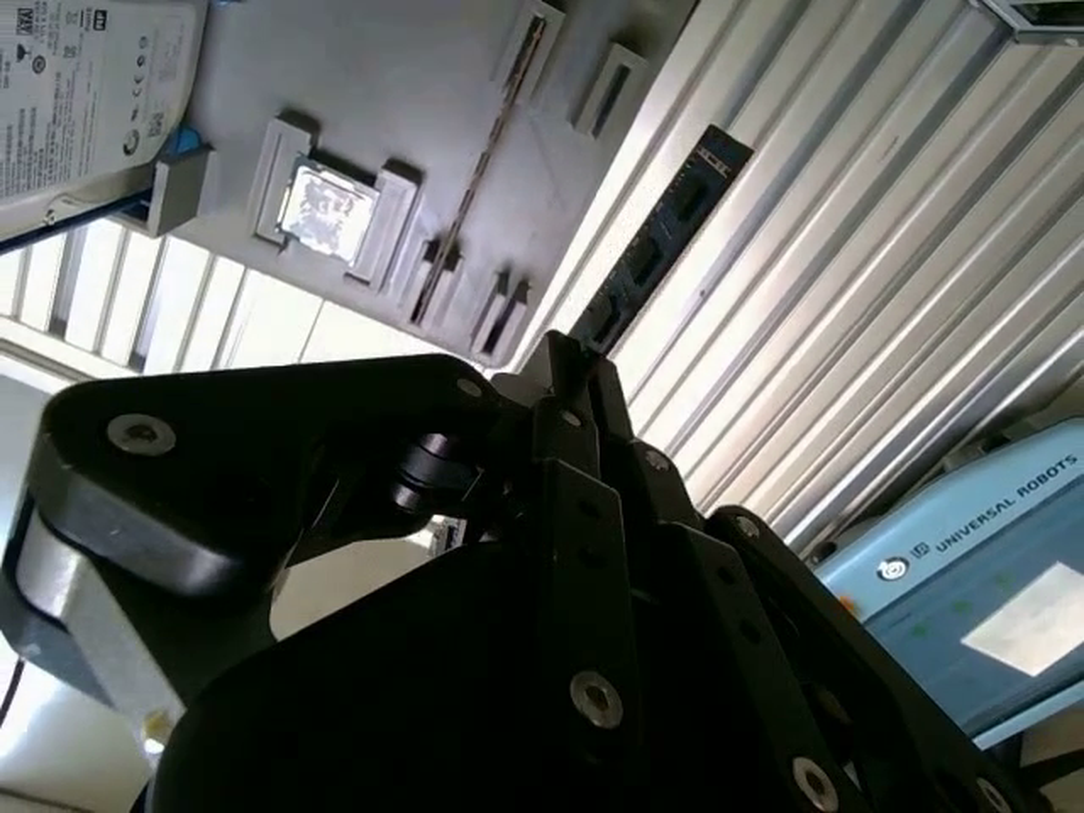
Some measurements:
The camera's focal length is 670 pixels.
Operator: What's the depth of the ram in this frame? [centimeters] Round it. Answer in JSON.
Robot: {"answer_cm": 14}
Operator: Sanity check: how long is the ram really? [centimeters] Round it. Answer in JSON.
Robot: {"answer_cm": 5}
